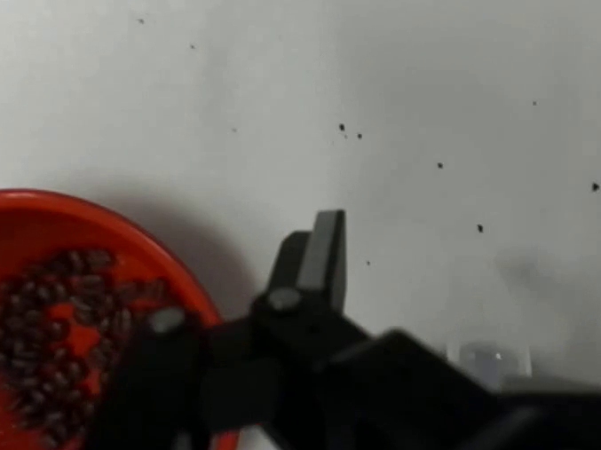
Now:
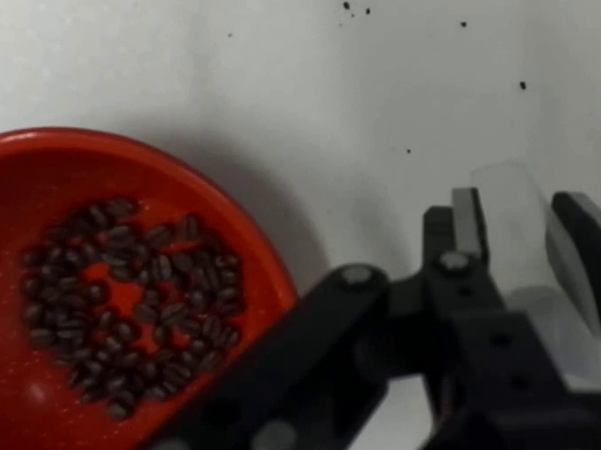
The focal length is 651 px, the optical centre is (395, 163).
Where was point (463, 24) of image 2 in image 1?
[440, 165]
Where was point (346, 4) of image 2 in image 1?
[342, 126]
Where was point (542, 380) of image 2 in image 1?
on the gripper
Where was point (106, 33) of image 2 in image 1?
[125, 103]
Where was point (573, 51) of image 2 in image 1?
[530, 208]
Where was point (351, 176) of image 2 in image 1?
hidden
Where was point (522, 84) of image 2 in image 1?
[480, 227]
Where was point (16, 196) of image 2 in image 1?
[8, 233]
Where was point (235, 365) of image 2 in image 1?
on the gripper
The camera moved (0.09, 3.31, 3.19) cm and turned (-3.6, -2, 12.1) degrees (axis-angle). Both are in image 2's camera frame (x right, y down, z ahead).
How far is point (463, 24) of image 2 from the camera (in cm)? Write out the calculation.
Same point in image 1: (440, 165)
Lens distortion: small
With the camera's turn undone = (440, 165) rotated by (3.6, 2, -12.1) degrees = (458, 112)
Disparity in y = 112 - 24 = 88 px
Pixels from centre = 112 - 163 = -51 px
Depth = (focal length · move down - pixels from centre · move ahead) / disparity = (651 · 3.31 - (-51) · 3.19) / 88 = (2154.81 - (-162.69)) / 88 = 2317.5 / 88 = 26.3 cm
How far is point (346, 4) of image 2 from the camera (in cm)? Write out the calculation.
Same point in image 1: (342, 126)
Lens distortion: small
With the camera's turn undone = (342, 126) rotated by (3.6, 2, -12.1) degrees = (354, 95)
Disparity in y = 95 - 4 = 91 px
Pixels from centre = 95 - 163 = -68 px
Depth = (focal length · move down - pixels from centre · move ahead) / disparity = (651 · 3.31 - (-68) · 3.19) / 91 = (2154.81 - (-216.92)) / 91 = 2371.73 / 91 = 26.1 cm
